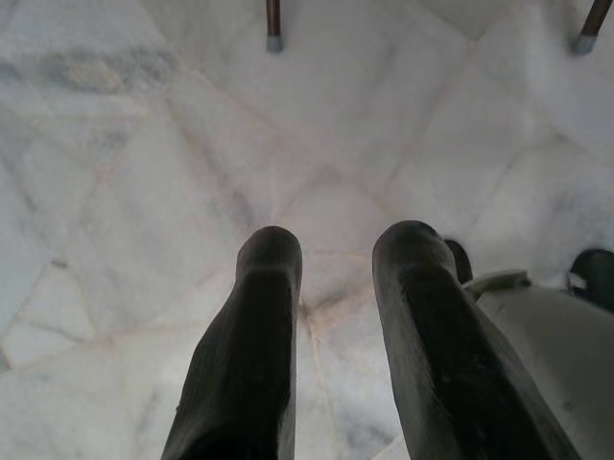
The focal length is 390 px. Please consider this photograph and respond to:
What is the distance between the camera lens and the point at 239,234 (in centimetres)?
58.4

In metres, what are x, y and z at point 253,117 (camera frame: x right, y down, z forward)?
(-0.084, -0.163, 0.565)

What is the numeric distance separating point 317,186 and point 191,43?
279 mm

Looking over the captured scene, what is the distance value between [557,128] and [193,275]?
558 mm

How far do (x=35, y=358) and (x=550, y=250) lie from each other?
803 millimetres

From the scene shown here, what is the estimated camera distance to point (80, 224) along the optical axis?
0.612 metres

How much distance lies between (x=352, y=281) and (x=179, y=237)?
0.271m

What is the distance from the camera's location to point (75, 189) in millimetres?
607

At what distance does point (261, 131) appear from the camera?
1.855ft

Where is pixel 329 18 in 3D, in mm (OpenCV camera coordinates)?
(24, -295, 542)

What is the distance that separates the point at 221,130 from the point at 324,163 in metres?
0.160

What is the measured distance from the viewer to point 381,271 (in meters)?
0.092

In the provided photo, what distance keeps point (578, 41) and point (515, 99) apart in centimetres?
10.3

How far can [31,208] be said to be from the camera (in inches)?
24.47

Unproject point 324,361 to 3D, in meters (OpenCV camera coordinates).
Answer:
(0.019, 0.196, 0.581)

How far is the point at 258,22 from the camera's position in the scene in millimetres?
552

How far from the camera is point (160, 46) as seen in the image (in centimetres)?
57.3

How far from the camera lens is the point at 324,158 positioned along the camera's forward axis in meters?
0.557
